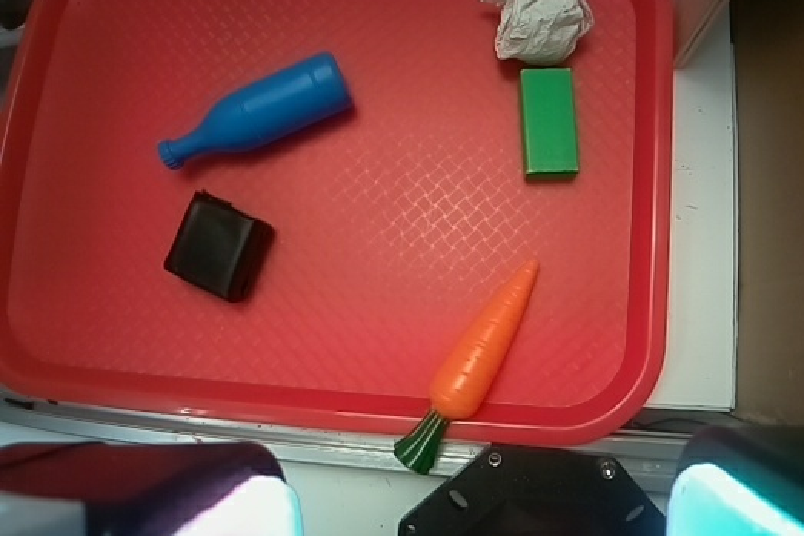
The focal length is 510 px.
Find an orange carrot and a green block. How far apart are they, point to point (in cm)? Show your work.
Orange carrot: at (475, 355), depth ≈ 27.3 cm
Green block: at (551, 120), depth ≈ 28.8 cm
Gap in the image plane ≈ 13.9 cm
Depth gap = 28.8 − 27.3 = 1.5 cm
Distance = √(gap in the image plane² + depth gap²) = √(13.9² + 1.5²) = 14.0 cm
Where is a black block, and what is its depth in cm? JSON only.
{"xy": [220, 243], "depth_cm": 27.5}
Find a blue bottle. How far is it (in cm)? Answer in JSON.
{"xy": [257, 108], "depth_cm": 27.9}
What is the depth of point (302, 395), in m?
0.289
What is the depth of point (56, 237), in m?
0.306
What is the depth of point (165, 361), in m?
0.298
